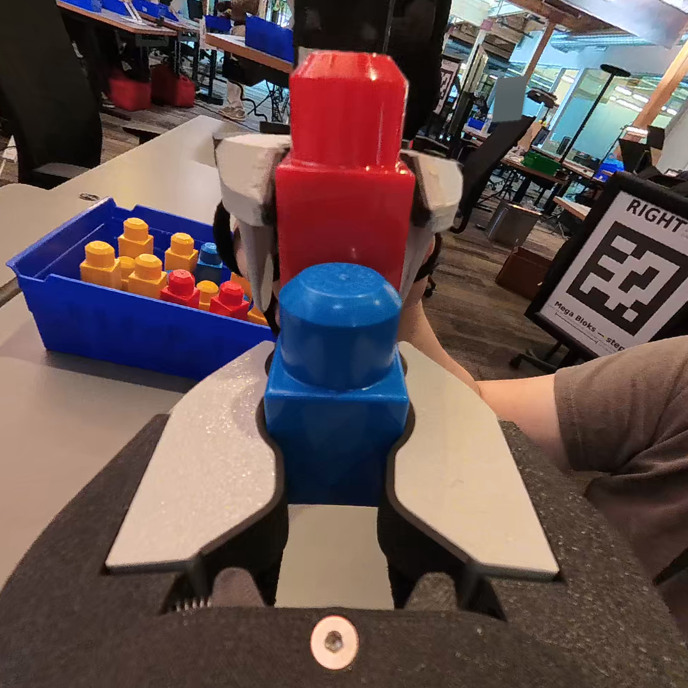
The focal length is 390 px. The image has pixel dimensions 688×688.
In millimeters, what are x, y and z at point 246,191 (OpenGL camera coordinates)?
(-24, 37, -99)

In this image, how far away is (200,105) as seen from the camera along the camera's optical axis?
16.909 feet

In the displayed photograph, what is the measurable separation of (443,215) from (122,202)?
2.914ft

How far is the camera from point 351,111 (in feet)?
0.274

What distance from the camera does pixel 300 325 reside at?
0.258 feet

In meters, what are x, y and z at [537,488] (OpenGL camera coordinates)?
(0.038, -0.029, -0.075)

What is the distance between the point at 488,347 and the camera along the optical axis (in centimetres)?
231.7

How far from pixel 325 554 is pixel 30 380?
0.329 metres

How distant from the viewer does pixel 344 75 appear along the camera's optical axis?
3.18 inches

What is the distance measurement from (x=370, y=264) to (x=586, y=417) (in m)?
0.364

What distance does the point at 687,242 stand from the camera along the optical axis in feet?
2.104

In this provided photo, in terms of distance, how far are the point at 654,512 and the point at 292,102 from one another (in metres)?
0.417

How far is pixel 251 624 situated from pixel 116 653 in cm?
1.6

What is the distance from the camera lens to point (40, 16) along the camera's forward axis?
1.139 m

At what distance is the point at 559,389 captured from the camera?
39.2 centimetres

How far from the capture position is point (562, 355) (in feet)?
8.115

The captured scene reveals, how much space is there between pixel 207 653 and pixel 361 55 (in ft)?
0.358

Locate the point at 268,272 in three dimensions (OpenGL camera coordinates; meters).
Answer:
(-0.030, 0.027, -0.155)
